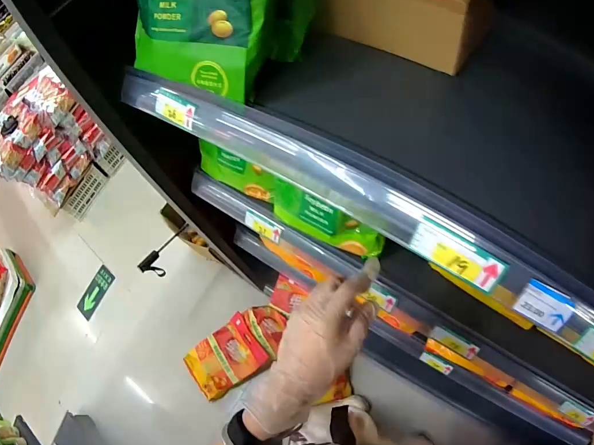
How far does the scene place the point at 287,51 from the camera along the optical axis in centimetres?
39.6

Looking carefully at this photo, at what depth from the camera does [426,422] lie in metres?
1.12

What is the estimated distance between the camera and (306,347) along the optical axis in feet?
1.01

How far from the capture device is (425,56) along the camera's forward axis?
1.188ft

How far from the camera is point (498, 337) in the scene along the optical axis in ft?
1.56

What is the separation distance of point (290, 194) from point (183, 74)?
0.26 m

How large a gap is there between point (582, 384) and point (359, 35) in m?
0.63

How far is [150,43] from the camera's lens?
0.39m

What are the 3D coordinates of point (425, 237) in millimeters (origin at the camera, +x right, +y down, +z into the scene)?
(114, 12, 304)

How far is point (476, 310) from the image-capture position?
0.49 m

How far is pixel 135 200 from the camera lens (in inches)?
83.72

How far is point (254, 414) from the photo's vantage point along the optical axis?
0.998ft

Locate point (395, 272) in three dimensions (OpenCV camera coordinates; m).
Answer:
(0.161, 0.082, 0.563)

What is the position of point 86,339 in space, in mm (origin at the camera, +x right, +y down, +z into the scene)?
(-1140, 571, 1571)
